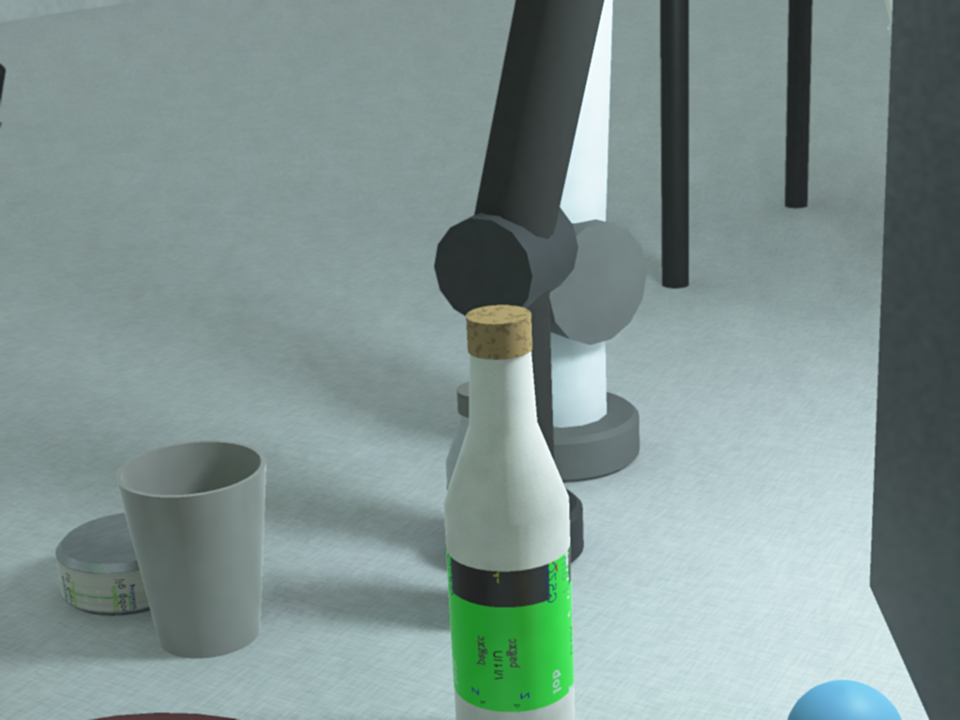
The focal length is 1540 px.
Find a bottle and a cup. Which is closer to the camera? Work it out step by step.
Bottle: at (507, 539), depth ≈ 71.5 cm
Cup: at (199, 542), depth ≈ 85.6 cm
Depths: 71.5 < 85.6
Answer: bottle
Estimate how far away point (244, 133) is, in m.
2.565
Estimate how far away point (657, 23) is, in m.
3.812
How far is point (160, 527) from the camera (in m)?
0.853
